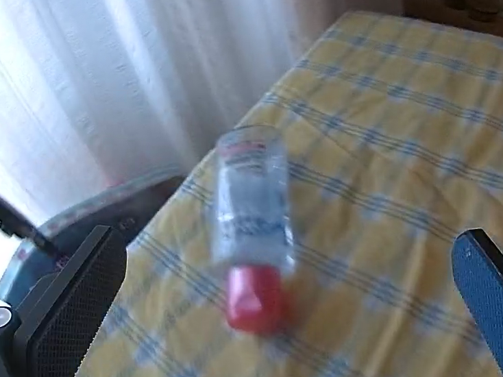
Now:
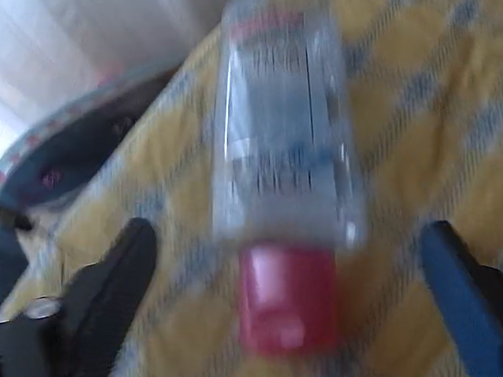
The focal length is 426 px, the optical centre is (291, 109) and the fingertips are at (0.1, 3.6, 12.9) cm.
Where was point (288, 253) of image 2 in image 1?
[254, 271]
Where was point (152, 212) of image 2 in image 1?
[172, 260]
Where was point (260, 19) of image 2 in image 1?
[239, 146]
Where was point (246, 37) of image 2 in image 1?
[231, 157]
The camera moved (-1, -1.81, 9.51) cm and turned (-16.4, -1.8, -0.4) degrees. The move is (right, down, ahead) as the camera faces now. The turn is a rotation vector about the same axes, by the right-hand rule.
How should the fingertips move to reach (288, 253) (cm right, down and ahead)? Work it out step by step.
In image 1: (254, 271)
Lens distortion: small
With the camera's turn undone = (254, 271) rotated by (16.4, 1.8, 0.4) degrees = (269, 142)
Shift in y = 142 - 253 = -111 px
Pixels from centre = 142 - 109 = 33 px
Depth = (focal length * move down - pixels from centre * move ahead) / shift = (426 * (-1.81) - 33 * 9.51) / (-111) = (-771.06 - 313.83) / (-111) = -1084.89 / (-111) = 9.8 cm
Right of the camera = (x - centre x) * depth / focal length = (288 - 291) * 9.8 / 426 = -0.1 cm
Down from the camera = (y - centre y) * depth / focal length = (253 - 109) * 9.8 / 426 = 3.3 cm
Offset = (right, down, depth) - fingertips = (-0.1, 3.3, 9.8) - (0.1, 3.6, 12.9) = (-0.2, -0.3, -3.1) cm
If I closed now, would that point be between the fingertips? maybe
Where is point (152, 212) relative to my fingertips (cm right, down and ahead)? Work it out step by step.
In image 1: (172, 260)
Lens distortion: too large to triangulate
Depth ≈ 13.7 cm
Right of the camera ≈ -4.7 cm
Down from the camera ≈ 3.5 cm
Offset = (right, down, depth) - fingertips = (-4.7, 3.5, 13.7) - (0.1, 3.6, 12.9) = (-4.8, -0.1, 0.8) cm
If I closed now, would that point be between the fingertips? maybe
